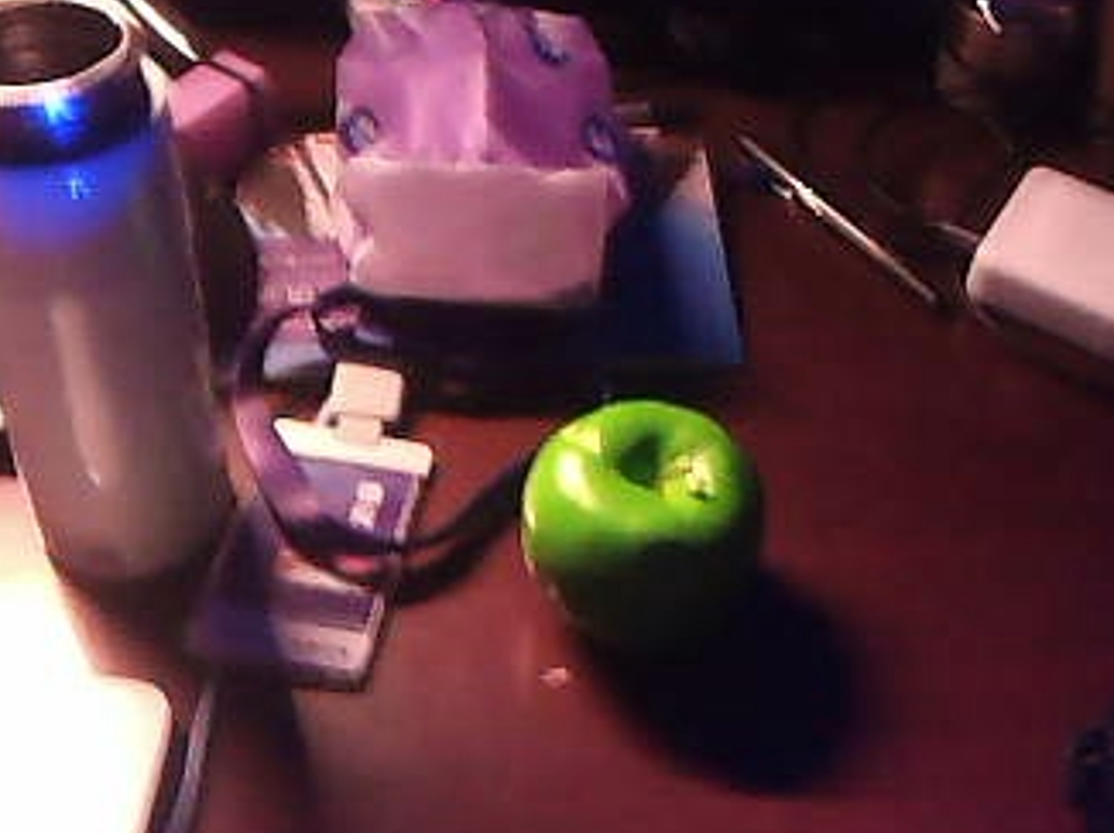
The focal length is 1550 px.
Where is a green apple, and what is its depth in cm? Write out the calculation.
Pixel: (639, 498)
Endpoints: (642, 402), (642, 649)
Span in the image = 649 - 402 = 247 px
Real span ≈ 8.1 cm
Distance from the camera = focal length · real span / span in the image = 1550 · 8.1 / 247 = 50.8 cm
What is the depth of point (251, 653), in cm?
51.7
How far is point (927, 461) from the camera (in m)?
0.616
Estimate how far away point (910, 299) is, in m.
0.688
